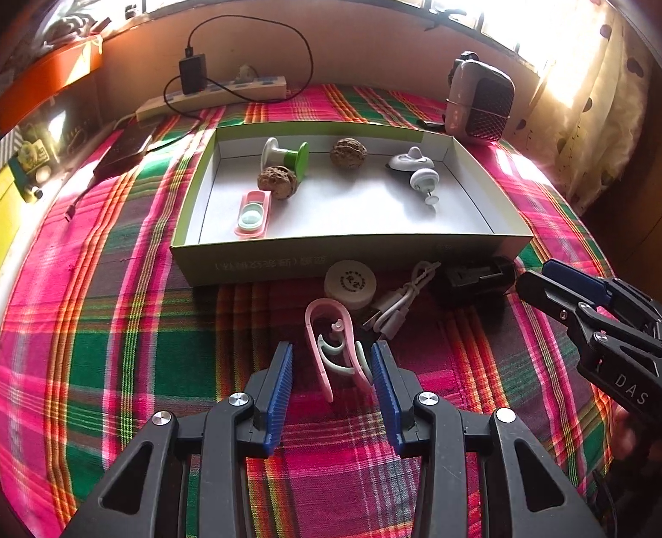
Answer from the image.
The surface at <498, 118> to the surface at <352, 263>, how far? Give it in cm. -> 35.7 cm.
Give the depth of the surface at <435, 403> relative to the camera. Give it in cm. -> 7.1 cm.
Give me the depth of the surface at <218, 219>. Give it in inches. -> 6.8 in.
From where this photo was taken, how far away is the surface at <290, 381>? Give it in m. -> 0.104 m.
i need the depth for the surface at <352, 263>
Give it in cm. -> 14.0 cm.
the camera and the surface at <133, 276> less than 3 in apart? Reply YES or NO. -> NO.
